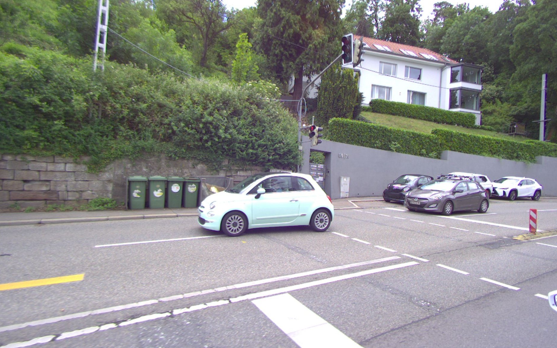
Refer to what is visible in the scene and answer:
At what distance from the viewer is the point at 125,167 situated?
10092mm

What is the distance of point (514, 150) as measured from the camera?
81.5ft

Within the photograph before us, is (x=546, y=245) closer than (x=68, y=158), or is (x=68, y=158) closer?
(x=546, y=245)

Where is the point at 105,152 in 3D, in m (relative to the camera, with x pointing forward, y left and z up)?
(9.72, 5.70, 0.69)

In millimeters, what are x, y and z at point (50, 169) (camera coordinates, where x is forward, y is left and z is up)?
(8924, 6927, 114)

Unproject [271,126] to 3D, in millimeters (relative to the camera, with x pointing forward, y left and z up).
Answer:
(13466, 339, 2088)

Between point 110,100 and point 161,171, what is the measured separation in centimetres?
281

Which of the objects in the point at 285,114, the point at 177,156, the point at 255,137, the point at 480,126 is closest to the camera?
the point at 177,156

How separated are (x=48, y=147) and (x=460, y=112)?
122ft

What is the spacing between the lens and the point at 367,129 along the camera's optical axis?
61.9ft

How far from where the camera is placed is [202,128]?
36.5 feet

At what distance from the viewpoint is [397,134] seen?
65.6 ft

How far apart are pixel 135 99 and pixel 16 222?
5.85 metres

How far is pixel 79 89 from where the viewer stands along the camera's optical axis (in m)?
9.47

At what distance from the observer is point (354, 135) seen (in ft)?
59.9

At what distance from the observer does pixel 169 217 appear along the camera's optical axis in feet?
28.6

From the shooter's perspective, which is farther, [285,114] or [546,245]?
[285,114]

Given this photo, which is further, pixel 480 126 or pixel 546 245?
pixel 480 126

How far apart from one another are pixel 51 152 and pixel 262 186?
6738mm

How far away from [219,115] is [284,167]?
3.60 metres

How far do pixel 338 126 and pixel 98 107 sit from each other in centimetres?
1239

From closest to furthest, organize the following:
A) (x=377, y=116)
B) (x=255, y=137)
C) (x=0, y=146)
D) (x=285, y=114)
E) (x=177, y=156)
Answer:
(x=0, y=146)
(x=177, y=156)
(x=255, y=137)
(x=285, y=114)
(x=377, y=116)

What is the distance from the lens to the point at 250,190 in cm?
701
